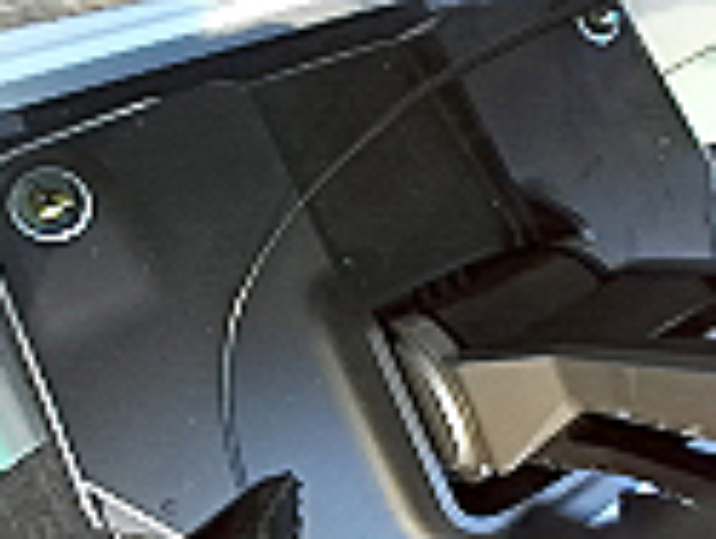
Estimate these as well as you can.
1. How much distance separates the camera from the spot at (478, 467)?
It's roughly 341 millimeters from the lens.
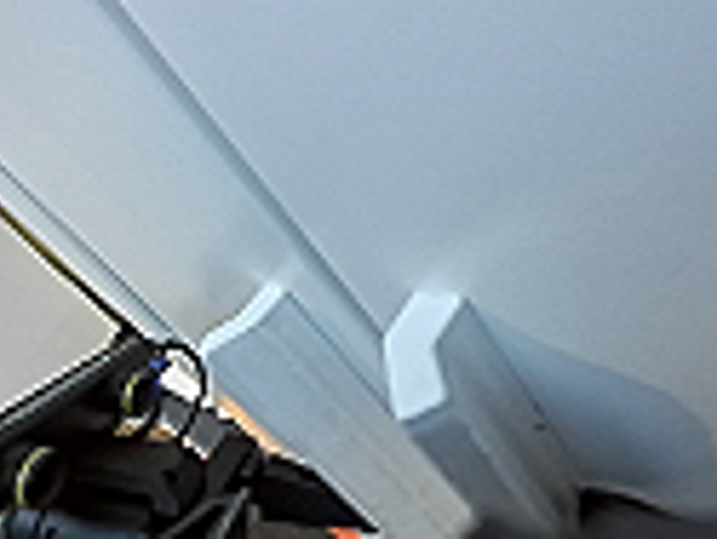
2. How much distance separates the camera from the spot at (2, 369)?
It's roughly 1703 millimeters from the lens.
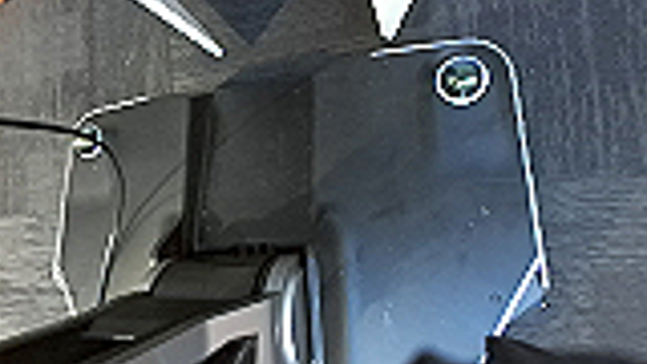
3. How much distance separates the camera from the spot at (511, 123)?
It's roughly 382 millimeters from the lens.
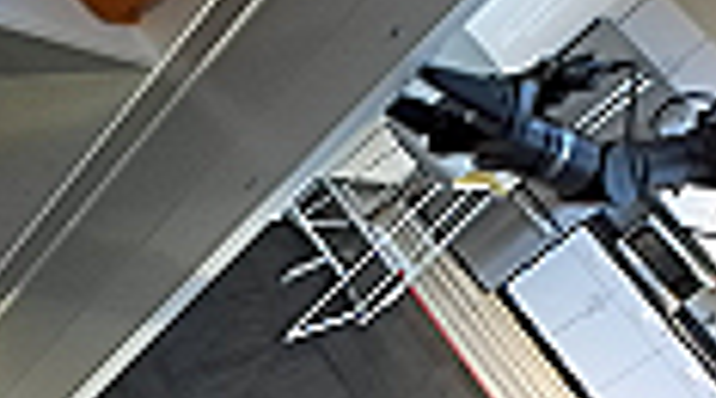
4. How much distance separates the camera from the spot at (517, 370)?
It's roughly 3340 millimeters from the lens.
